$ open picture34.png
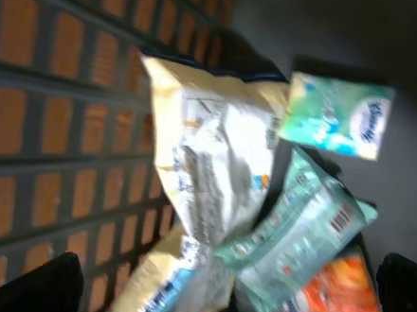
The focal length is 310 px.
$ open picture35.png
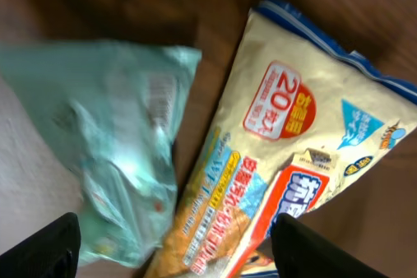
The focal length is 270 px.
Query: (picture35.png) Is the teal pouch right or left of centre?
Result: Left
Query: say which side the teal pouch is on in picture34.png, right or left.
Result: Right
